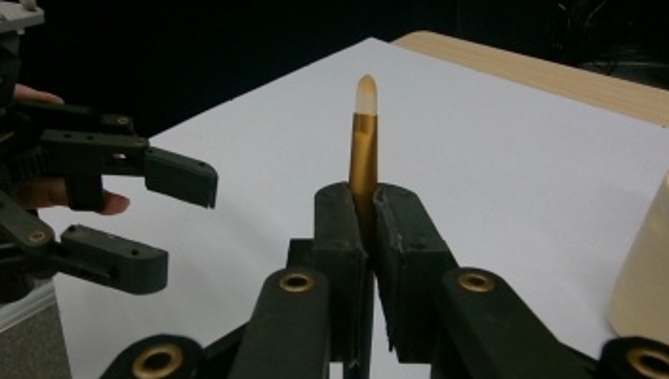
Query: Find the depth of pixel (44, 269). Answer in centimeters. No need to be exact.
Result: About 16 cm.
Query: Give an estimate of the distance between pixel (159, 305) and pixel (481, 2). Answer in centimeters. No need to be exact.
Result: About 157 cm.
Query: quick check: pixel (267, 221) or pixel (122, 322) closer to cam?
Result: Pixel (122, 322).
